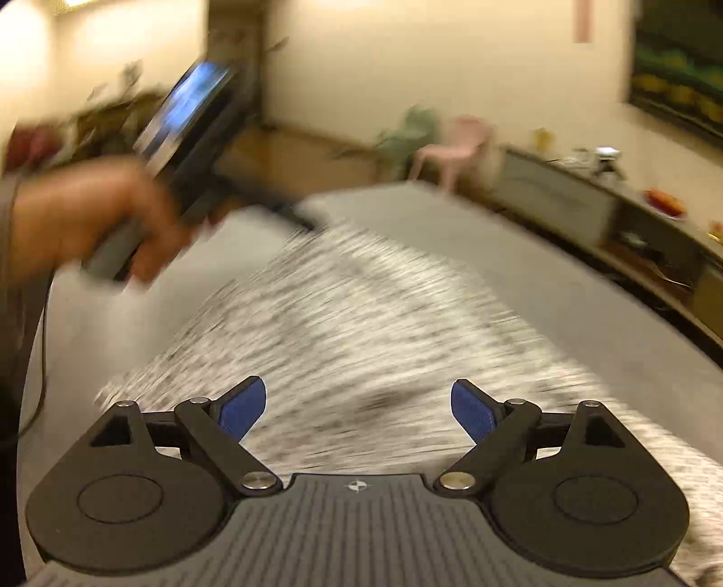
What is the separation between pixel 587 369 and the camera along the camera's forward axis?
306mm

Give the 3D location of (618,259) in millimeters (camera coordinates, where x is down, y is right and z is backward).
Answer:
(-188, 1078, -1113)

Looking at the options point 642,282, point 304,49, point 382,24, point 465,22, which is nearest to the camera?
point 642,282

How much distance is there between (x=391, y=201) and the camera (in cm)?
62.8

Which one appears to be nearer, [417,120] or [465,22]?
[465,22]

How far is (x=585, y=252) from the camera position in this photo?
4.157 ft

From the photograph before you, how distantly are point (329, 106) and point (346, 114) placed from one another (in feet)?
1.056

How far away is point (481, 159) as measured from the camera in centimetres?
188.2

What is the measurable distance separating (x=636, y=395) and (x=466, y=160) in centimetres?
189.2

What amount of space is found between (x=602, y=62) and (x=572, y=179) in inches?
27.88

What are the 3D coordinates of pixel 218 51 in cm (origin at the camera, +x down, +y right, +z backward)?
(-296.5, -168.5, -285.0)

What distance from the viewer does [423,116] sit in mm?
2039

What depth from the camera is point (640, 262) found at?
42.33 inches

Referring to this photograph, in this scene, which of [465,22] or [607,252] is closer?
[607,252]

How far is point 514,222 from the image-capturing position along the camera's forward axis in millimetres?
1587

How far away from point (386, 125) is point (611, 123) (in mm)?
1732

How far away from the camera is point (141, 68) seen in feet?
7.441
